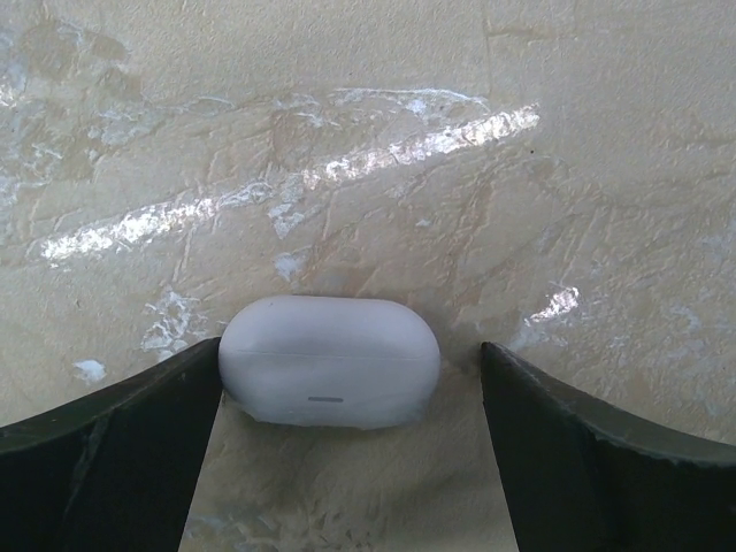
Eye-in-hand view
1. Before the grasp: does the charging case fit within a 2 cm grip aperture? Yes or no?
No
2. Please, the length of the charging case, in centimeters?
6.8
